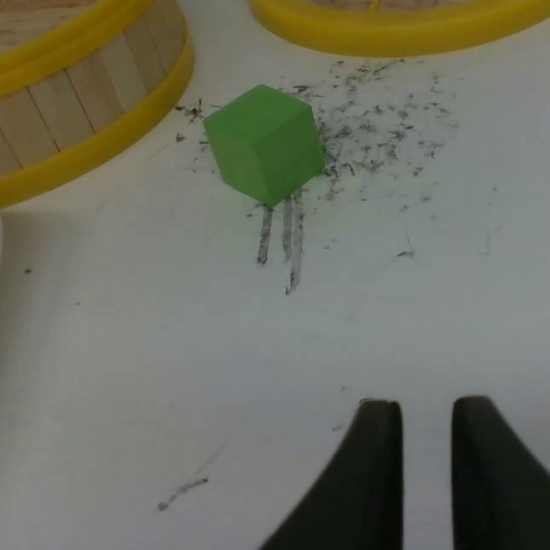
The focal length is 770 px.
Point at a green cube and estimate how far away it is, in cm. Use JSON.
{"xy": [259, 129], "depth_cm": 31.9}
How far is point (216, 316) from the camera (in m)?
0.289
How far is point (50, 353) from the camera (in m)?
0.286
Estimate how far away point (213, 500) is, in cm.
23.4
